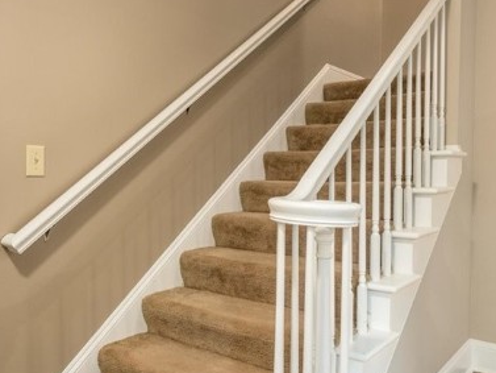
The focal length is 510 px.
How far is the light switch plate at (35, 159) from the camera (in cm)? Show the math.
Opposite edges: (35, 144), (35, 177)
True span ≈ 12.1 cm
Span in pixels = 177 − 144 = 33 px
Depth = focal length × true span ÷ span in pixels = 510 × 12.1 ÷ 33 = 187.0 cm
